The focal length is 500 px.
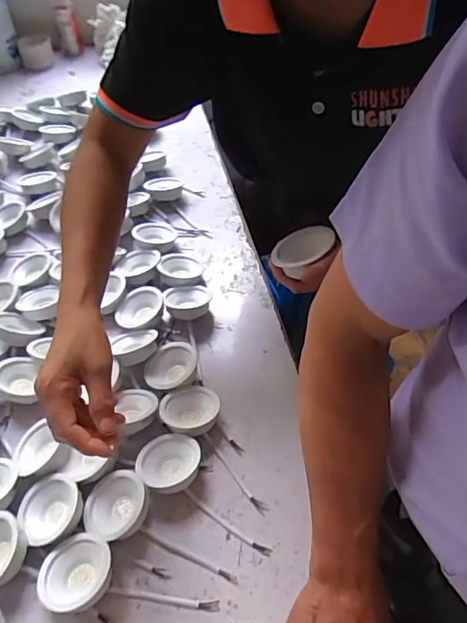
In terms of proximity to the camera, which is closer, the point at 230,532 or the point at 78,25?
the point at 230,532

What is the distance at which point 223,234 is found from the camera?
0.874 m

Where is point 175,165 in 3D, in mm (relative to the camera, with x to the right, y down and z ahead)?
(-118, -294, 1006)

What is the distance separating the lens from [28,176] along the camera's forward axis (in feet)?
3.143

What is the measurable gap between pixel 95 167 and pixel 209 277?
30.2 cm

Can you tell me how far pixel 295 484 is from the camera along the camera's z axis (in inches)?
22.37

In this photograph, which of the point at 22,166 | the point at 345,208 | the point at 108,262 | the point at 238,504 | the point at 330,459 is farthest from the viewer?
the point at 22,166

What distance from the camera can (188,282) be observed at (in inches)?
29.77

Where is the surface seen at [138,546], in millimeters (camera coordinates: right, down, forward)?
(-100, 248, 528)

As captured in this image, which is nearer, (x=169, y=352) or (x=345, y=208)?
(x=345, y=208)

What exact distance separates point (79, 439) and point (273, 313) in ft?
1.301

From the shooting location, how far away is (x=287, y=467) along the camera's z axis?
22.87 inches

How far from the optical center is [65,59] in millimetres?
1362

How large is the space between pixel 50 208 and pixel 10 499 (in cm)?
52.3

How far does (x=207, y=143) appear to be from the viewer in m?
1.086

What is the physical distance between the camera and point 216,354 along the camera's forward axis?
2.260 feet

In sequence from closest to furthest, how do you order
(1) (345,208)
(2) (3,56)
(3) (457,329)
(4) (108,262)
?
1. (3) (457,329)
2. (1) (345,208)
3. (4) (108,262)
4. (2) (3,56)

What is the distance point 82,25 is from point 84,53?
0.228ft

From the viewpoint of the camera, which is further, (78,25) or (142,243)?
(78,25)

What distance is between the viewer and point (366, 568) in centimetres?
40.3

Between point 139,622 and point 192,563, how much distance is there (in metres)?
0.071

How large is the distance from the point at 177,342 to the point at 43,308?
0.692 feet

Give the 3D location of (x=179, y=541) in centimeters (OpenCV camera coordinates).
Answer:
(-5.8, 24.4, 53.2)
